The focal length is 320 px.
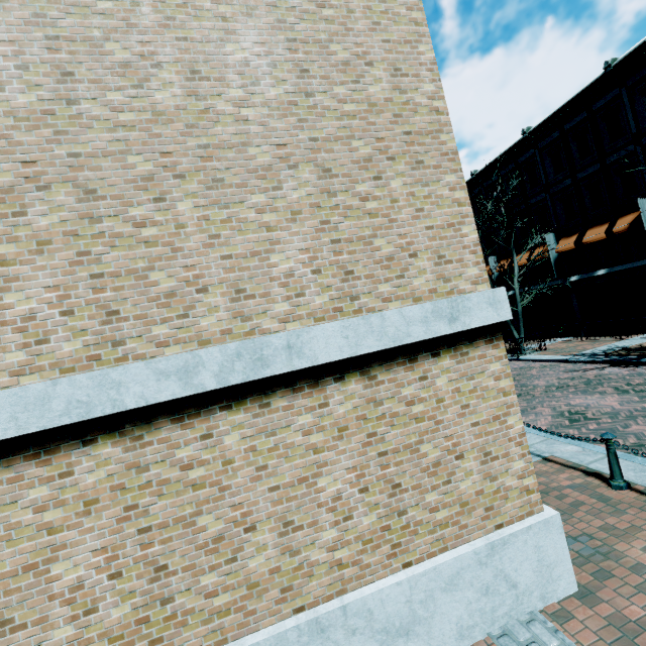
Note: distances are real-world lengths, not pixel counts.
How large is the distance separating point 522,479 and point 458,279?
244 cm

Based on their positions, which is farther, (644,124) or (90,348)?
(644,124)

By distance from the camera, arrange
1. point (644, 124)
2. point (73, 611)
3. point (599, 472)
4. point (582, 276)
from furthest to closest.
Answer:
point (582, 276) → point (644, 124) → point (599, 472) → point (73, 611)

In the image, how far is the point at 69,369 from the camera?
2.83 m

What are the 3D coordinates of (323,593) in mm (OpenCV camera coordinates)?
(5, 2622, 3137)

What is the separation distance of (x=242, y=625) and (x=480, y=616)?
2.43 m

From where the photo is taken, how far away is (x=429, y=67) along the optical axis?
3963 mm

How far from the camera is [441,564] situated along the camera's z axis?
10.9 feet

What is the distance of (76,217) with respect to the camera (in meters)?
2.95

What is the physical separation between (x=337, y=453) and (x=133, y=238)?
9.45 feet

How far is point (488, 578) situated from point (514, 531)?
22.1 inches

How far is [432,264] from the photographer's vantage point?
373 cm

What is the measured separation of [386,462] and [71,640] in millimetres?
3058

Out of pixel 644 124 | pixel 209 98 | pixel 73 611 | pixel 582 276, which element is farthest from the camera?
pixel 582 276

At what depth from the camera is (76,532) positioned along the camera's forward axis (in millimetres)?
2736

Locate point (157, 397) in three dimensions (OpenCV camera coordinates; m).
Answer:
(-1.47, 0.66, 2.88)

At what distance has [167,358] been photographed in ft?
9.57

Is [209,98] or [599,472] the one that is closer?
[209,98]

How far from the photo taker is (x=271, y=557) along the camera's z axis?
306cm

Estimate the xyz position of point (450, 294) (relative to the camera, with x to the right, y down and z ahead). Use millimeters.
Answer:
(1480, -333, 3744)

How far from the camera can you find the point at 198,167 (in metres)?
3.24

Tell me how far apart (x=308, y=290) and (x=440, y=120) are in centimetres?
270

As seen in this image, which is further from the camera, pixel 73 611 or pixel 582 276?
pixel 582 276
